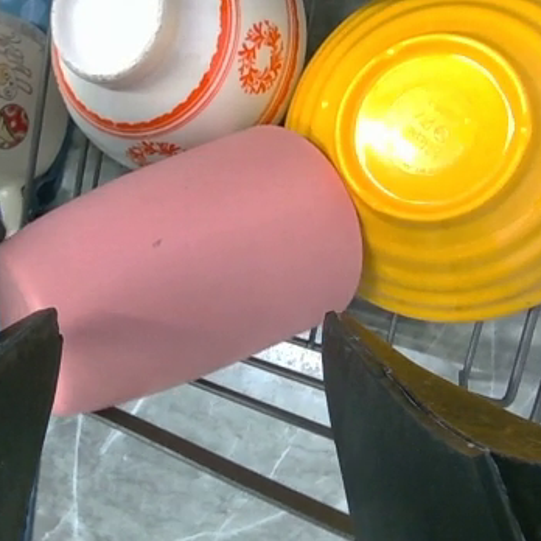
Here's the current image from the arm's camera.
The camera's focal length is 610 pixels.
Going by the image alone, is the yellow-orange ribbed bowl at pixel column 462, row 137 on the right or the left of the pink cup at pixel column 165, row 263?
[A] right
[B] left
[A]
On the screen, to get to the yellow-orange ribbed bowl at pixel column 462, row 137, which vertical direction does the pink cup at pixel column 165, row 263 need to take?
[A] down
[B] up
[B]
